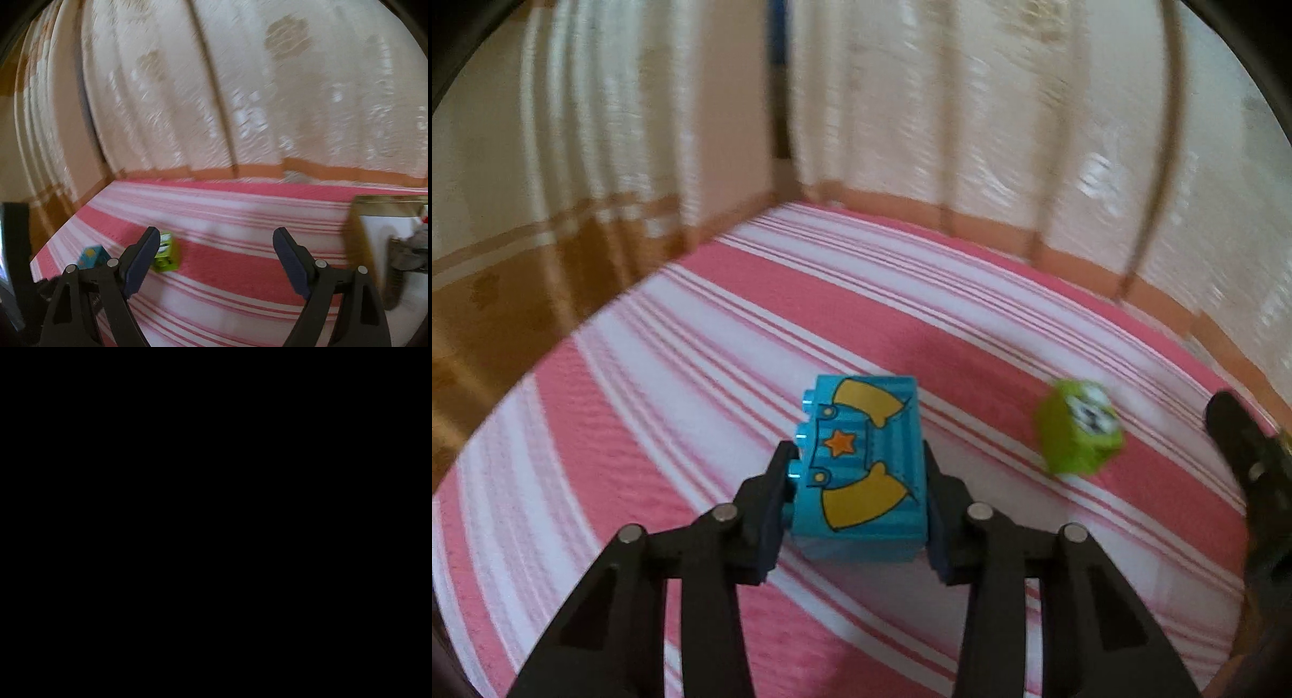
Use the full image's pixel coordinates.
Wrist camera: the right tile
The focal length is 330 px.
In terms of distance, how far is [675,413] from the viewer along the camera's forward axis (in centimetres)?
16.0

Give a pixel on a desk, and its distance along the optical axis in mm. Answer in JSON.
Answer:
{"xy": [658, 430], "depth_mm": 152}

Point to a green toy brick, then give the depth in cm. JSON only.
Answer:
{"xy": [1080, 430], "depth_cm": 11.7}

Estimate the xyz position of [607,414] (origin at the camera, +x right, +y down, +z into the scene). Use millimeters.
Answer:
(-148, 29, 157)

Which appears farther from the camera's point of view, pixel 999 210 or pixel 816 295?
pixel 999 210

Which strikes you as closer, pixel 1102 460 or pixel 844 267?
pixel 1102 460

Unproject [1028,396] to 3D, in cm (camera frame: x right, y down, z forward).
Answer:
(10.1, 1.7, 17.0)

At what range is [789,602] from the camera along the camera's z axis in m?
0.100

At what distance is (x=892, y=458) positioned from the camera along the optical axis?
99 mm

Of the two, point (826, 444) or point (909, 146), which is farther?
point (909, 146)

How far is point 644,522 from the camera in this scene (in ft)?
0.383

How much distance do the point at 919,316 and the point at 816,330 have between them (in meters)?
0.069

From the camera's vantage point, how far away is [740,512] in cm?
7.7

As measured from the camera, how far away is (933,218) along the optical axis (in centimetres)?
31.0

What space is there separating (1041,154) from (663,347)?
1.108ft

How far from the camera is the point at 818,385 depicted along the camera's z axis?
122 millimetres

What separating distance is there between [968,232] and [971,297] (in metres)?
0.106

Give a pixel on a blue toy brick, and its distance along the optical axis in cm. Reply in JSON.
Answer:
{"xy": [863, 472], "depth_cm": 9.5}

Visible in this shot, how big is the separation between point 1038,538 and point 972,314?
17.8 cm

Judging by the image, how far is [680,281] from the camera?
0.256 metres
